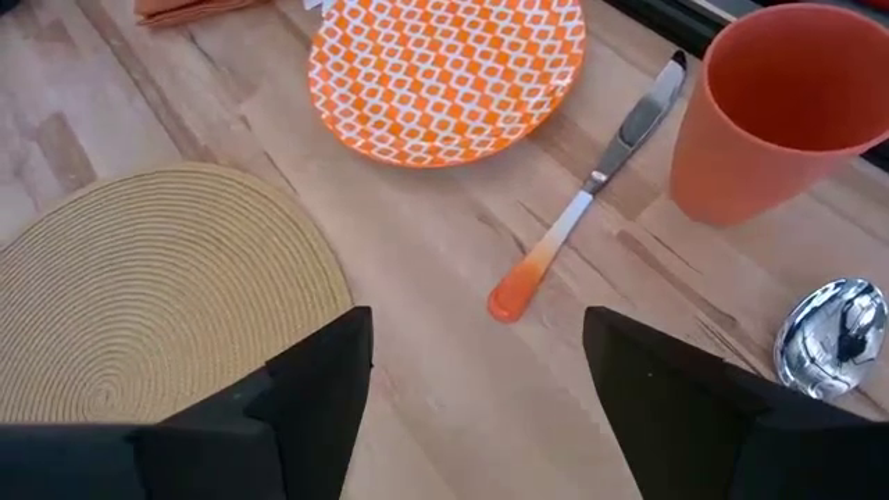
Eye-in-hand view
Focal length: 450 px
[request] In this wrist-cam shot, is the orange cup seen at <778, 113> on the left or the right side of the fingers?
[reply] right
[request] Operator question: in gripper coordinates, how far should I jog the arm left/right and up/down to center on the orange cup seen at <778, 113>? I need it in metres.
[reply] right: 0.168, then up: 0.041
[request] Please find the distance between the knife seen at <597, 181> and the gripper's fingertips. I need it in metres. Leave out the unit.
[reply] 0.217
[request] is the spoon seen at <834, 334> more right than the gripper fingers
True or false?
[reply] True
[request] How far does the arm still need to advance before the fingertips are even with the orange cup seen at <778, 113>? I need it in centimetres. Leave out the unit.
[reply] 15.2
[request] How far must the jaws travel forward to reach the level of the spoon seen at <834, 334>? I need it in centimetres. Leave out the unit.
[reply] 9.7
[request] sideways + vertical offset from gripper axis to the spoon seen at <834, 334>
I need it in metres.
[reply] right: 0.184, then down: 0.060
